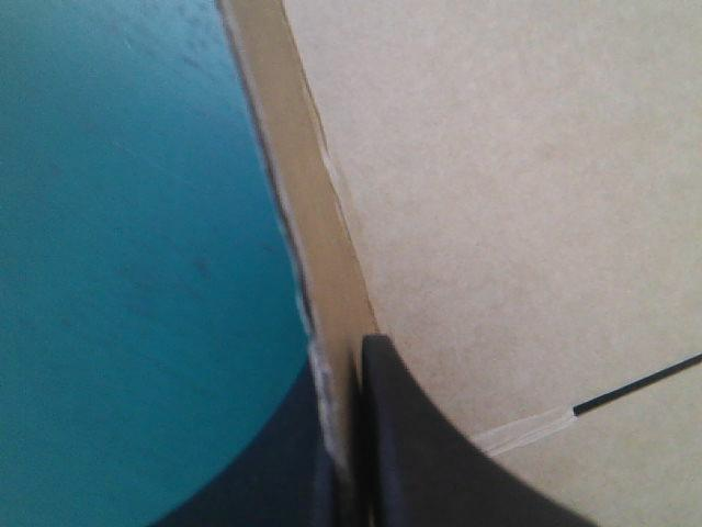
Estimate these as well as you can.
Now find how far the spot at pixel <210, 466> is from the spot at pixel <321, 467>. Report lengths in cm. approximately 23.3 centimetres
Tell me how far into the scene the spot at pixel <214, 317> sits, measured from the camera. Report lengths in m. approximately 0.258 metres
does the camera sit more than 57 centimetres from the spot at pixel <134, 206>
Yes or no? no
